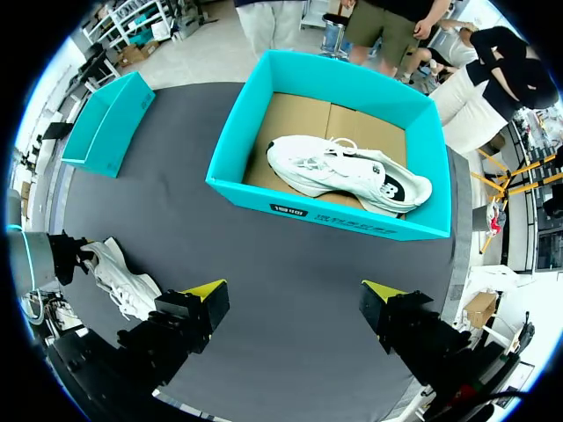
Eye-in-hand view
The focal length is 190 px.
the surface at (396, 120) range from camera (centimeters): 36.9
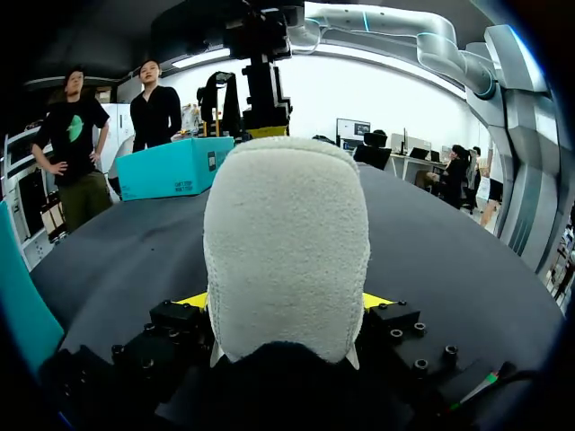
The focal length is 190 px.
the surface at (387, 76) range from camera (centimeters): 234.3
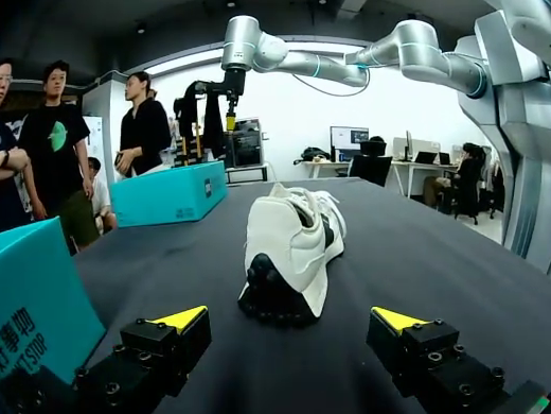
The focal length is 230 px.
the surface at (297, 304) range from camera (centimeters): 19.7
